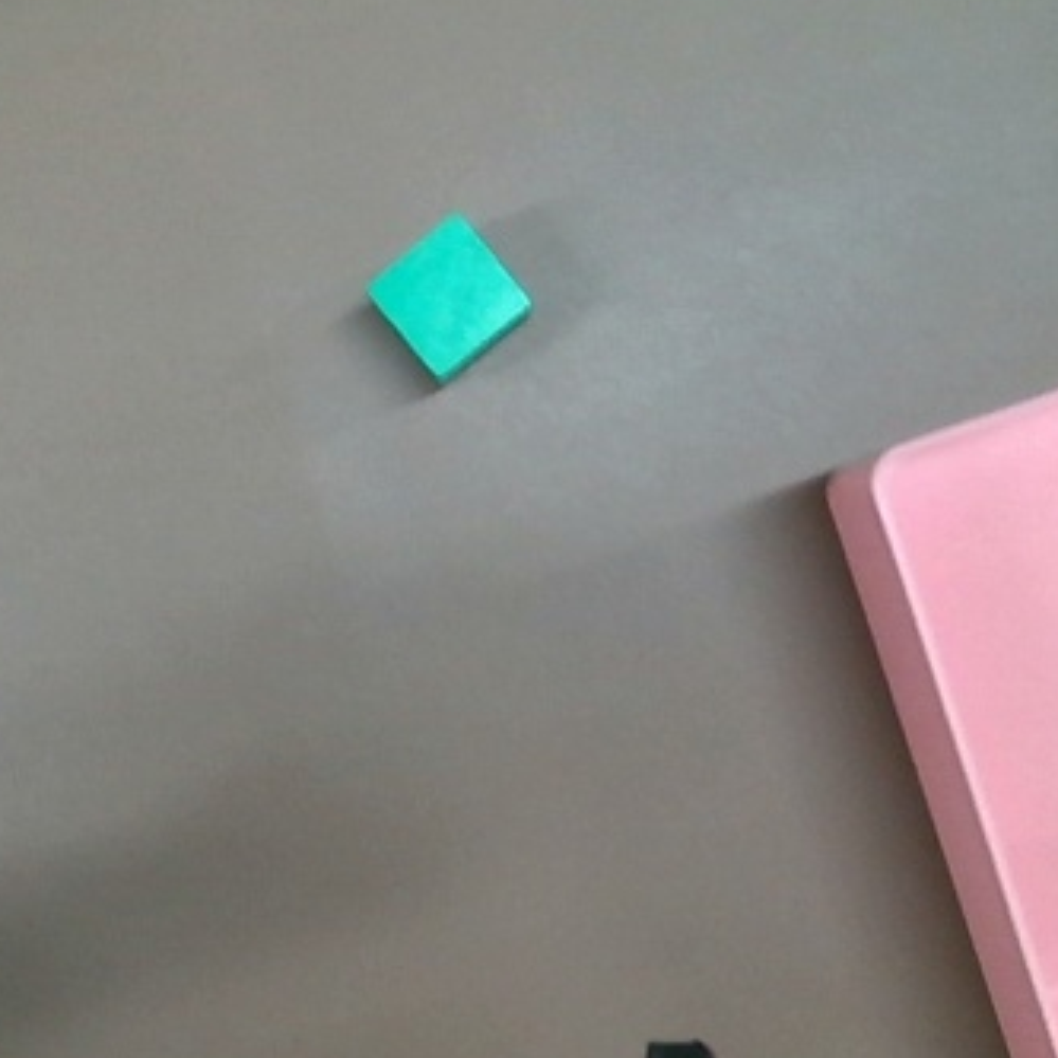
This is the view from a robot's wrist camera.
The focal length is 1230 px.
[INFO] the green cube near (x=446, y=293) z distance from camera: 503 mm
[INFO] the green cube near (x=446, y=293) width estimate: 49 mm
